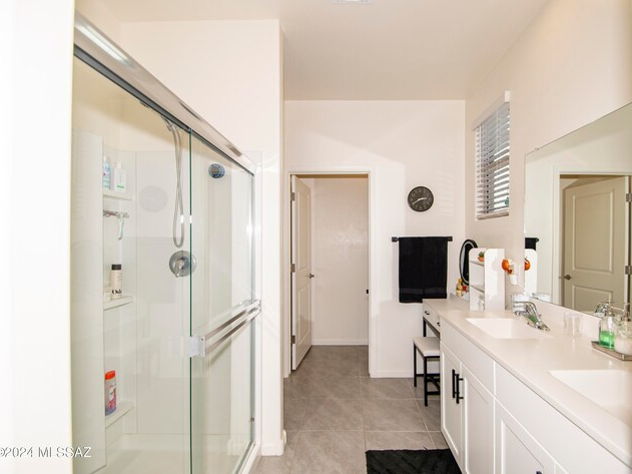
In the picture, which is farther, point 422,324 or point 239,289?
point 422,324

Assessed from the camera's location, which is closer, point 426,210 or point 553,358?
point 553,358

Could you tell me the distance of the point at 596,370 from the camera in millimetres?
1169

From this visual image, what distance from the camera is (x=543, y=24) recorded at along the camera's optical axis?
193cm

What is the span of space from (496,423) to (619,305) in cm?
73

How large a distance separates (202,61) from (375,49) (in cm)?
121

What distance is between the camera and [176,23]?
2.14 metres

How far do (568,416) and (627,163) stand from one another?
1.07 m

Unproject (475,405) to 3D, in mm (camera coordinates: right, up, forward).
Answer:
(767, -810, 1582)

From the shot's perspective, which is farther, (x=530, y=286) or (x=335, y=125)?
(x=335, y=125)

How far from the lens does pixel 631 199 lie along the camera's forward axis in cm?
131

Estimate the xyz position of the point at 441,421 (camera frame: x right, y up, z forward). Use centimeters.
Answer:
(85, -126, 224)

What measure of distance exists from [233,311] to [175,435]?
598mm

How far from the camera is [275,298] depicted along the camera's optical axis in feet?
6.91

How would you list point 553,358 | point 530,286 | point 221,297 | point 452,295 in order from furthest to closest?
point 452,295 > point 530,286 > point 221,297 > point 553,358

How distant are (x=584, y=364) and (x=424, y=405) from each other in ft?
5.51

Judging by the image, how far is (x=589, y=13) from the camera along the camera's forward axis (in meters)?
1.56

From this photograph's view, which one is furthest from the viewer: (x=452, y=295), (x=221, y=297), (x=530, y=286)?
(x=452, y=295)

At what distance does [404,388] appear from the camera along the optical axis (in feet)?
9.74

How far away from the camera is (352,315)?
430 centimetres

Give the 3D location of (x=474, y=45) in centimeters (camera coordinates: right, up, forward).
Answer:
(112, 136, 234)

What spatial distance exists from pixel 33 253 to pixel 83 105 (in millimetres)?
1001

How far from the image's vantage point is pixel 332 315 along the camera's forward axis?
4.31 meters
